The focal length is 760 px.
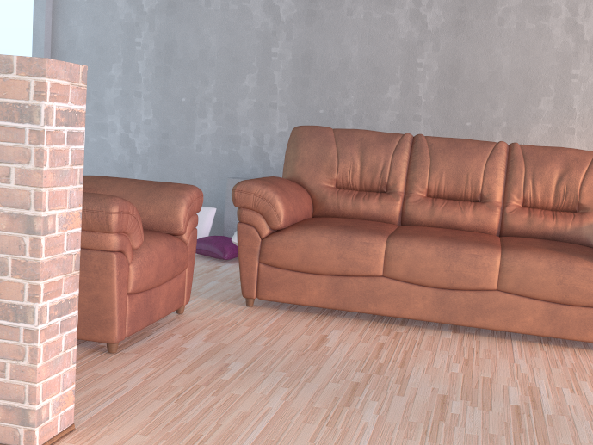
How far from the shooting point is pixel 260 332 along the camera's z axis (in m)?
3.50

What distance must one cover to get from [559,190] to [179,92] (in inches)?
115

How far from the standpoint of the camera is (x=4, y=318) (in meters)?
2.08

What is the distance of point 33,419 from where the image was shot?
2091 mm

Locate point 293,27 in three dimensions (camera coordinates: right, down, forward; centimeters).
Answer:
(-1, -139, 550)

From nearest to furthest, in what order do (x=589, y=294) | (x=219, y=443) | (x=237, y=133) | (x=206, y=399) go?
(x=219, y=443), (x=206, y=399), (x=589, y=294), (x=237, y=133)

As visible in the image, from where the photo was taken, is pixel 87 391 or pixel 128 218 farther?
pixel 128 218

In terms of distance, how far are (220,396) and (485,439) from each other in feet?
2.98

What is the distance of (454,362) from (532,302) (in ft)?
2.03

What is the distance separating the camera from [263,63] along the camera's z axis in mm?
5585

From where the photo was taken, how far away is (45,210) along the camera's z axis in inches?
80.0

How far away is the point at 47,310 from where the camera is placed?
2.09 m

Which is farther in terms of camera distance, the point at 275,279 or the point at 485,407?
the point at 275,279

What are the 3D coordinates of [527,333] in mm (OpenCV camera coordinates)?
(1115, 537, 3616)

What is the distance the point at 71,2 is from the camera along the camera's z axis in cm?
590

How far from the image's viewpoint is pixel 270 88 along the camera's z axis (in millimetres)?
5589

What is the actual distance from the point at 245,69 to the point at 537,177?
2.38 m

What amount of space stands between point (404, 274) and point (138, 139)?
2902 millimetres

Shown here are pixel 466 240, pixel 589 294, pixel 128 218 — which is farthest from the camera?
pixel 466 240

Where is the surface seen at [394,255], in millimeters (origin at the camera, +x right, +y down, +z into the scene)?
(482, 161, 3723)

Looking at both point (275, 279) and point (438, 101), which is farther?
point (438, 101)

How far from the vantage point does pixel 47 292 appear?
2082mm

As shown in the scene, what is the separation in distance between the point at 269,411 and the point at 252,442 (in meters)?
0.26
